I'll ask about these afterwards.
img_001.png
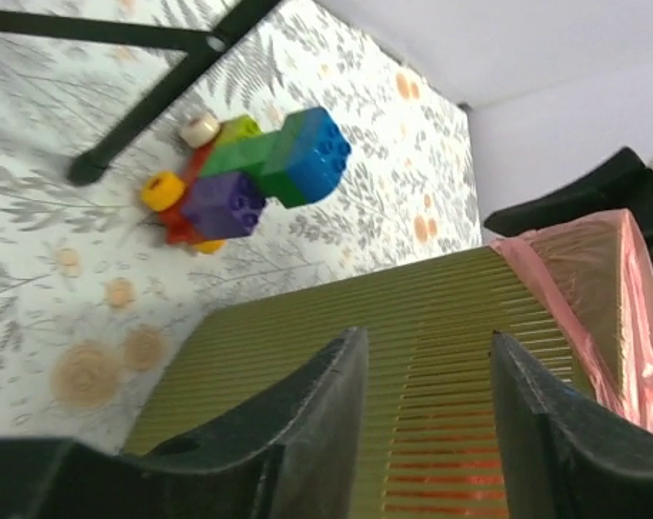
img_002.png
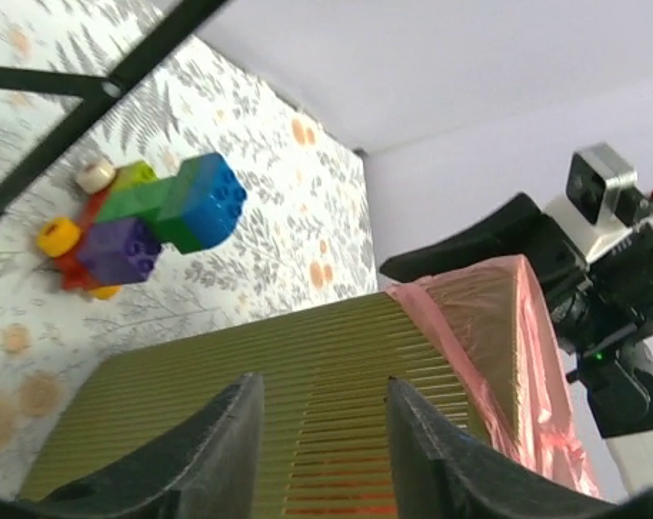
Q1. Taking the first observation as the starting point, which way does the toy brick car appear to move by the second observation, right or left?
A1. left

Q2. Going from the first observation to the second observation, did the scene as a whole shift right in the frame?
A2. no

